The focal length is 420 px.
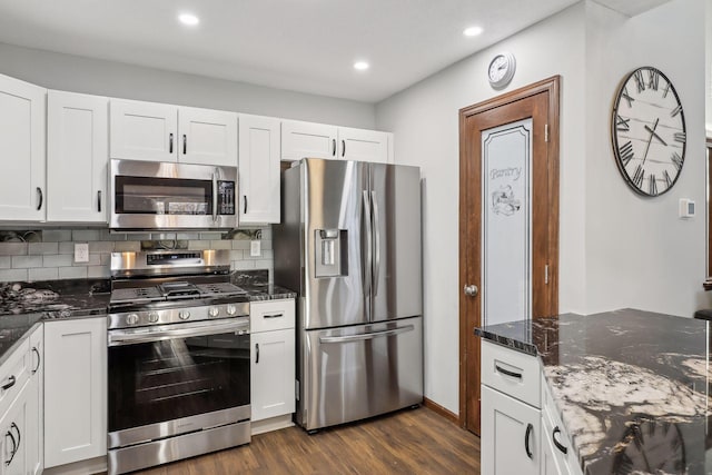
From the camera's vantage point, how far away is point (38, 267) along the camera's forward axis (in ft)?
9.05

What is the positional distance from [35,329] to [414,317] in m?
2.40

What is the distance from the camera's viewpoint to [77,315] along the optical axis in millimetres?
2334

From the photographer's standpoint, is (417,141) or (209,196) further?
(417,141)

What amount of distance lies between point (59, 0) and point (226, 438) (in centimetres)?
268

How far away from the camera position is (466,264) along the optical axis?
2957mm

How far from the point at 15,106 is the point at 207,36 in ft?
3.70

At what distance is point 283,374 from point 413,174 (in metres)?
1.77

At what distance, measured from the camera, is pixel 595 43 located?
87.6 inches

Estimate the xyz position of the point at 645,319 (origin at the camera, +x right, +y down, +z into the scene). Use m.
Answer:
(1.42, 0.40, 2.06)

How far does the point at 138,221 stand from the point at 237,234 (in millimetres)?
826

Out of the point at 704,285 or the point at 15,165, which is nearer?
the point at 15,165

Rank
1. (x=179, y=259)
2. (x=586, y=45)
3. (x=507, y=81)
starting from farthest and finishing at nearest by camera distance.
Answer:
(x=179, y=259), (x=507, y=81), (x=586, y=45)

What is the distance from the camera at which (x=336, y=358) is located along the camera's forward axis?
2.99 m

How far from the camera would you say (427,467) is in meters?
2.50

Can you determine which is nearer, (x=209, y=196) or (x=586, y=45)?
(x=586, y=45)

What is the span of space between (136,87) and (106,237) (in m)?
1.11

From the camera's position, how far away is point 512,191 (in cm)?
262

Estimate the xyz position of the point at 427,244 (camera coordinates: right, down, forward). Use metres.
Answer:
(0.57, 0.05, 3.36)

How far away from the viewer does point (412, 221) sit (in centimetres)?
330

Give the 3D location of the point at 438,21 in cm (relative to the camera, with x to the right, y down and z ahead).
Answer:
(48, -125, 243)

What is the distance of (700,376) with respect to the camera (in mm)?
1254

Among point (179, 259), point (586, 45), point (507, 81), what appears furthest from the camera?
point (179, 259)
